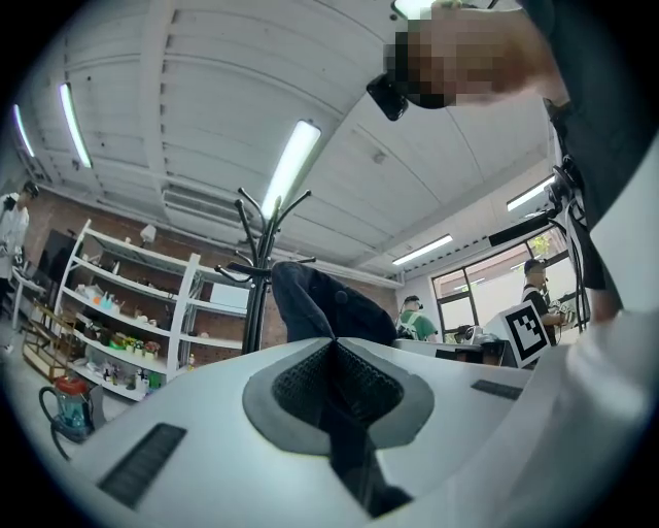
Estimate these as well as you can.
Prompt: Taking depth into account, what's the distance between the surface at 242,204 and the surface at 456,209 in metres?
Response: Around 2.63 meters.

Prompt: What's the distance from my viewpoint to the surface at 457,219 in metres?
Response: Around 2.31 meters.

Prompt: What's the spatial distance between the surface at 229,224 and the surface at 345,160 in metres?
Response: Around 1.84 meters.

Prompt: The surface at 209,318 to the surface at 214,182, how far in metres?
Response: Around 1.94 meters.

